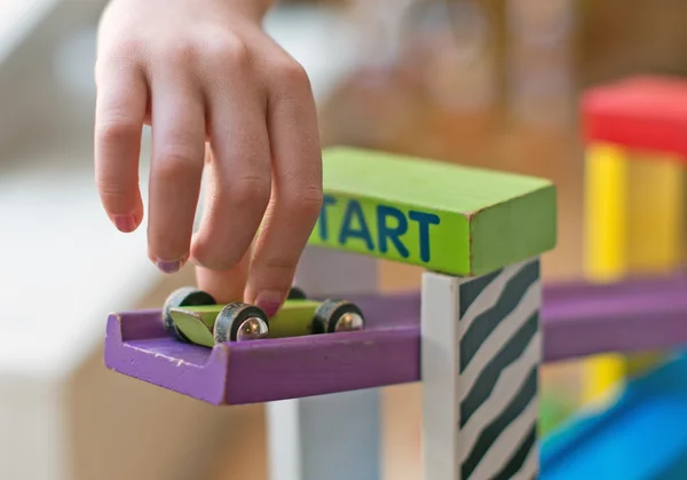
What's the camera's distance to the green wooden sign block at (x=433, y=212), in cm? 37.7
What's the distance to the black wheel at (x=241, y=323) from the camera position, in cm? 35.4
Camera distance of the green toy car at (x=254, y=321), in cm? 35.8
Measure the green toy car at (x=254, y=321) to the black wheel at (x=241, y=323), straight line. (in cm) 0.5
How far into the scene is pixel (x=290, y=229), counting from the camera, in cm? 35.6
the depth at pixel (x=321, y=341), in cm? 36.2
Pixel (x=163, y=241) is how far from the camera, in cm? 34.4
